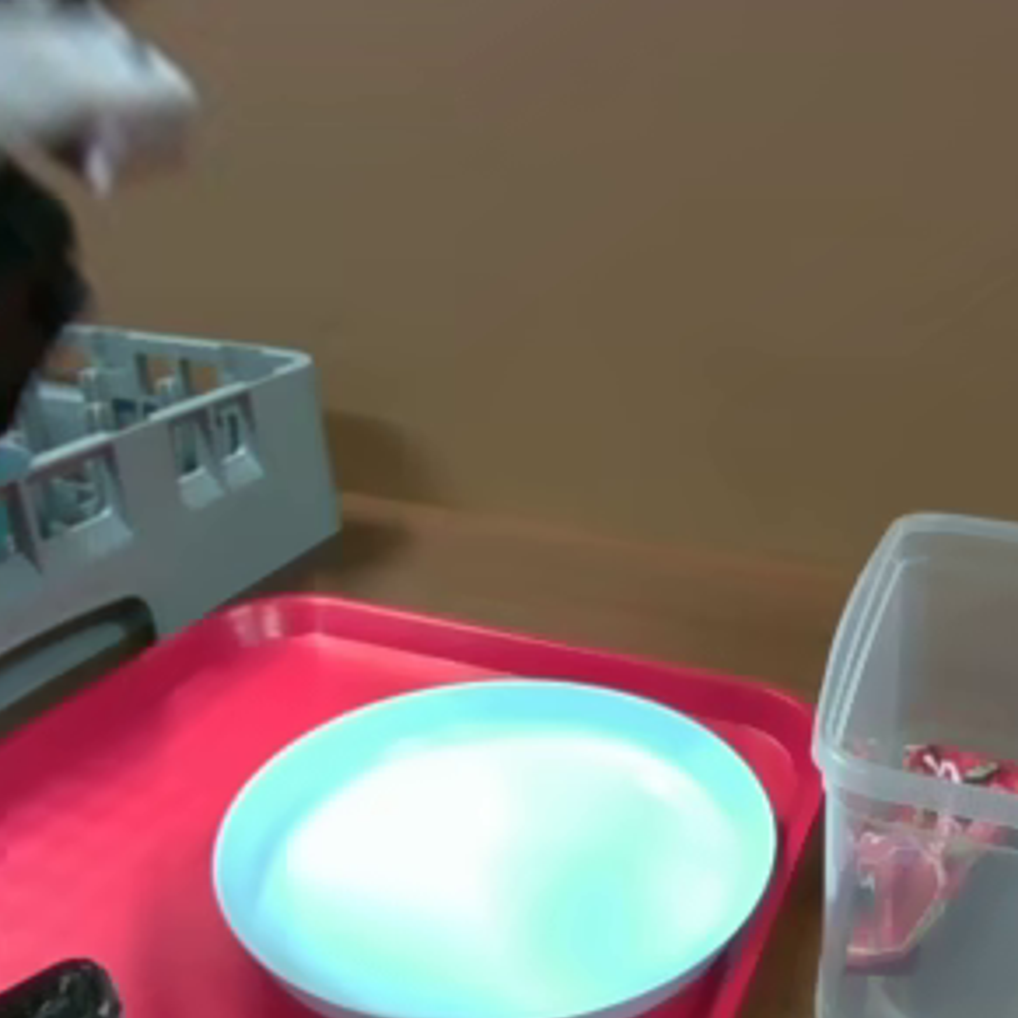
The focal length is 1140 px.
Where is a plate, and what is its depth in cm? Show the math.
Pixel: (495, 851)
Edges: (215, 865), (771, 865)
Apparent span = 771 - 215 = 556 px
Actual span ~ 18.1 cm
Distance = focal length * actual span / apparent span = 1140 * 18.1 / 556 = 37.1 cm
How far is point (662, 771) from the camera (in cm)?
43.2
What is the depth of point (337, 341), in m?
0.680
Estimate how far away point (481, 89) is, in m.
0.591
